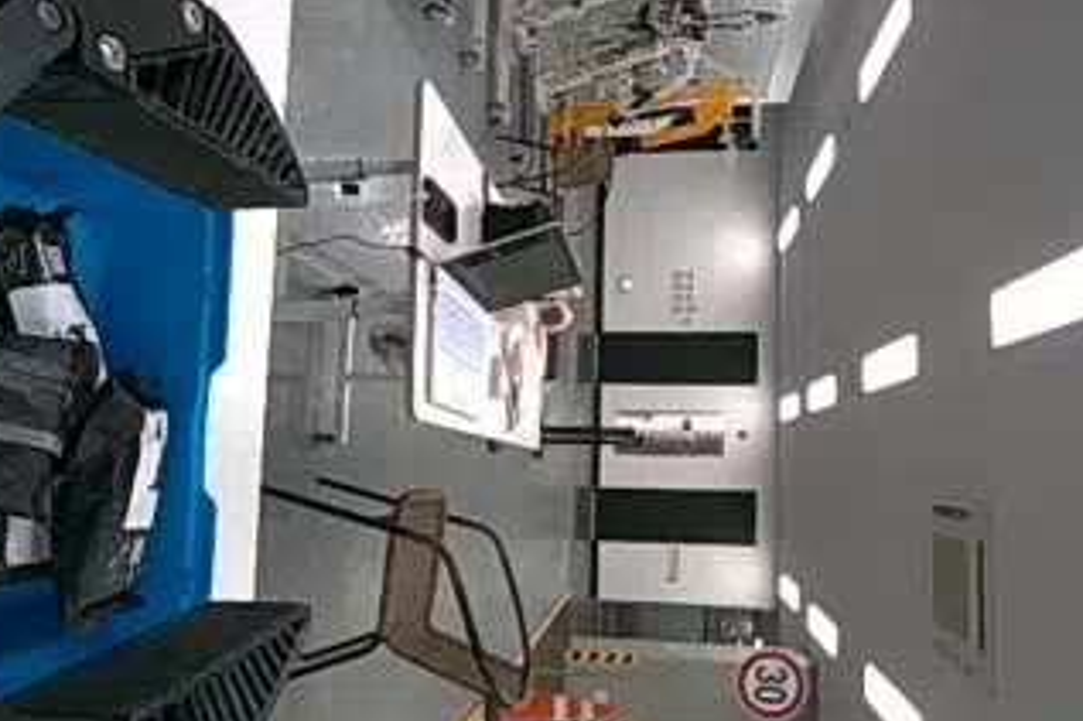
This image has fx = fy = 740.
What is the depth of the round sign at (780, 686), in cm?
465.9
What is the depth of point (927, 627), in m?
4.50
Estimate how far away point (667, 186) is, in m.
9.00
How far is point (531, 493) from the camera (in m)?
6.39
